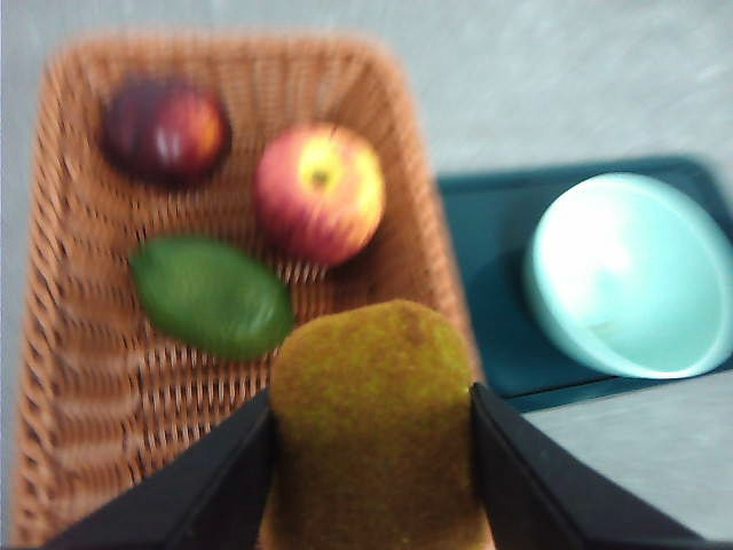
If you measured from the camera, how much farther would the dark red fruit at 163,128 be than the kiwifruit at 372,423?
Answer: The dark red fruit at 163,128 is farther from the camera than the kiwifruit at 372,423 by 165mm.
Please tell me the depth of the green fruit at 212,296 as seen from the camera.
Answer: The camera is separated from the green fruit at 212,296 by 245mm.
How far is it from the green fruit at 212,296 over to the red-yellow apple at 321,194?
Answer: The actual distance between the green fruit at 212,296 and the red-yellow apple at 321,194 is close to 72mm.
